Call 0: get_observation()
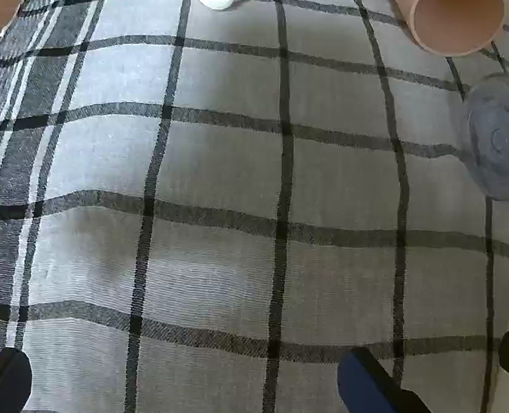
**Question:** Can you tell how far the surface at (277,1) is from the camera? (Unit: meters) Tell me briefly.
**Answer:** About 0.226 meters from the camera.

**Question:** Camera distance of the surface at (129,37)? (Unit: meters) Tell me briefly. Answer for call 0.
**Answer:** Roughly 0.206 meters.

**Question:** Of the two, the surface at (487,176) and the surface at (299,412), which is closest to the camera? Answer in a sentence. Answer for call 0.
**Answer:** The surface at (299,412) is nearer.

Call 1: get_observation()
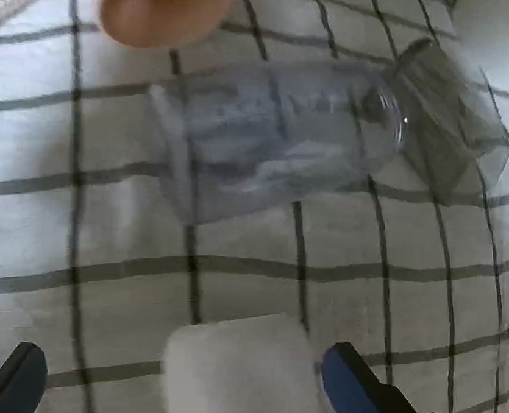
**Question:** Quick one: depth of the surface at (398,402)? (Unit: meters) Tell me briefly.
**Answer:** Roughly 0.079 meters.

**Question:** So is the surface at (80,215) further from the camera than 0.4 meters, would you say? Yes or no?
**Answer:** no

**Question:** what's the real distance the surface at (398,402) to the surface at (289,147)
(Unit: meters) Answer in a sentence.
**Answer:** It's about 0.104 meters.

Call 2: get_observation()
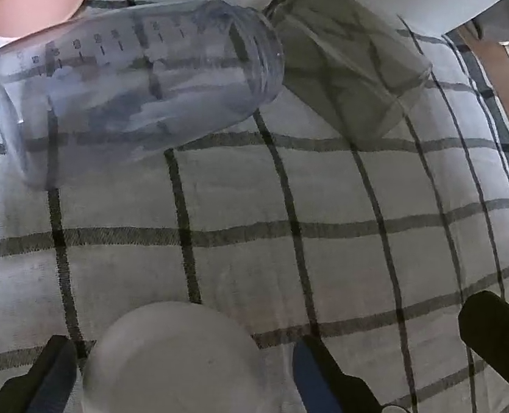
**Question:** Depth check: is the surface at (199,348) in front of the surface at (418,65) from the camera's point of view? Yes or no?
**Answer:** yes

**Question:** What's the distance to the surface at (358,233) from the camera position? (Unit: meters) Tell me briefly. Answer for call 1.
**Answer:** Depth: 0.221 meters.

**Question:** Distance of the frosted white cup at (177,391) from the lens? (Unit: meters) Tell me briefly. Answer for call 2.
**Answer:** 0.099 meters or so.

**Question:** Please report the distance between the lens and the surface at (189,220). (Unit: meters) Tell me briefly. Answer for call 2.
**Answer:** Close to 0.180 meters.

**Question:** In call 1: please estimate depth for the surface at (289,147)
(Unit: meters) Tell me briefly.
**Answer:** 0.152 meters from the camera.

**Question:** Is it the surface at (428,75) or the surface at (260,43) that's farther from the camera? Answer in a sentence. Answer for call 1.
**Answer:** I think the surface at (260,43).

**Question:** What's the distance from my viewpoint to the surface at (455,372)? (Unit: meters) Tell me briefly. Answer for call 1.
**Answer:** Roughly 0.223 meters.

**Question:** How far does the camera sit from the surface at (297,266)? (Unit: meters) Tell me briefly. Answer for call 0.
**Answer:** Roughly 0.167 meters from the viewpoint.

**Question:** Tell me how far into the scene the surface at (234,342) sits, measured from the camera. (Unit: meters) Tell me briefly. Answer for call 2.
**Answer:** Around 0.110 meters.

